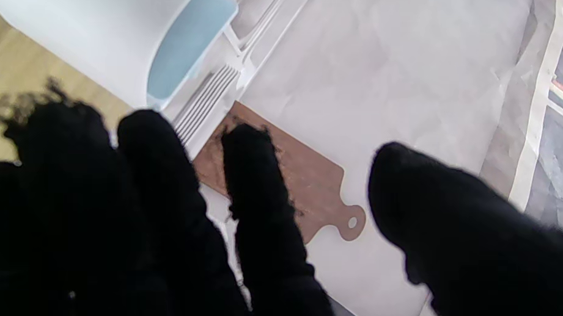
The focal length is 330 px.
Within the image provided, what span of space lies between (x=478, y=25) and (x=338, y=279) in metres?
0.655

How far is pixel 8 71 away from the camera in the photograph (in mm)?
214

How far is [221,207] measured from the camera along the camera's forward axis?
1.902 ft

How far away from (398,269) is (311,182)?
22.3cm

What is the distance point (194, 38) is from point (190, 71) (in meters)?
0.018

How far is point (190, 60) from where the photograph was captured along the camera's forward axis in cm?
18.1

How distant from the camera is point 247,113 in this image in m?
0.601

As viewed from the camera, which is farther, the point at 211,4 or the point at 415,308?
the point at 415,308

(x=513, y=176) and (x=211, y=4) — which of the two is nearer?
(x=211, y=4)

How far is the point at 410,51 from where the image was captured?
0.748m

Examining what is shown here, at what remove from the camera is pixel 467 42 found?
2.617ft

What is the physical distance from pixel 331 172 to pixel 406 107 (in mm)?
220

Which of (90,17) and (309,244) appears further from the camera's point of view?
(309,244)

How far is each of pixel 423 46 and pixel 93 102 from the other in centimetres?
67.2

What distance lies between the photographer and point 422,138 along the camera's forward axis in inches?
27.65

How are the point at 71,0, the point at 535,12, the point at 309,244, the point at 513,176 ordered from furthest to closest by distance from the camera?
the point at 535,12, the point at 513,176, the point at 309,244, the point at 71,0

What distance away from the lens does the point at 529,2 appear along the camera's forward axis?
893 mm

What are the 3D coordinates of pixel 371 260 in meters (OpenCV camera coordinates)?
(0.157, 0.183, 0.621)

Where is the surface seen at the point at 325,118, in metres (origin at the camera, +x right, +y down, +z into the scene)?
(0.081, -0.076, 0.658)

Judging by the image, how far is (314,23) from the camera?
70.2 cm

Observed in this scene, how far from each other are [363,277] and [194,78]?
1.520 ft

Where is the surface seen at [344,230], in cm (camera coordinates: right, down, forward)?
(10.9, 12.9, 61.3)

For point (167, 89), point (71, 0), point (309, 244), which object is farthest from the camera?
point (309, 244)
